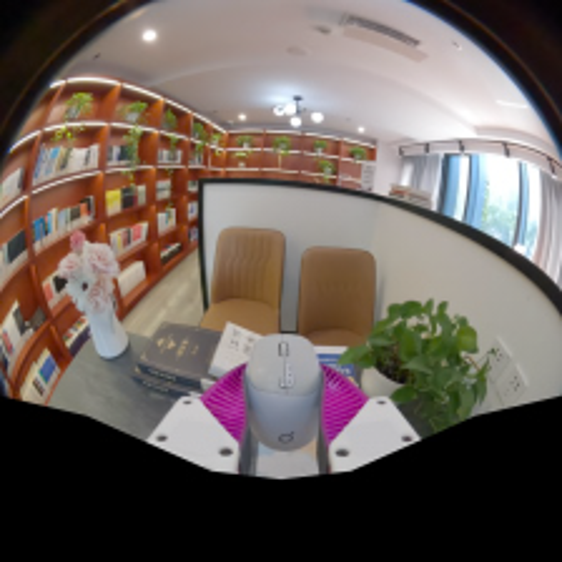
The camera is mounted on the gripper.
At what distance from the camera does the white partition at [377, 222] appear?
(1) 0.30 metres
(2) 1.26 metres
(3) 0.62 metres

(2) 1.26 metres

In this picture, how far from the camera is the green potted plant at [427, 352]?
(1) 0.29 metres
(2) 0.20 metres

(1) 0.29 metres

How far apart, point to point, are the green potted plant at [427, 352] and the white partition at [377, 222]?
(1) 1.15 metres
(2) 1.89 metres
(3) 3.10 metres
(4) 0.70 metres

(1) 1.15 metres

